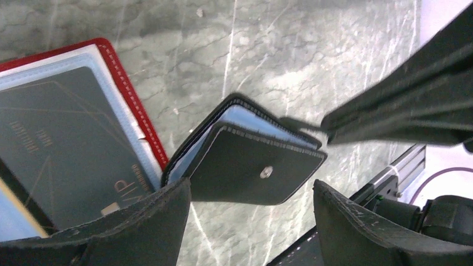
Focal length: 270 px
(1) On which side of the gripper's jaws does the red-edged holder at <132, 104> appear in the photo, left or right?
Solution: Left
(2) Name the horizontal direction in the image that the dark card at <66, 126> should be moved to align with the gripper.
Solution: Right
(3) Moving 2 centimetres along the pointing direction, do the gripper's fingertips overshoot the red-edged holder at <132, 104>?
Solution: No
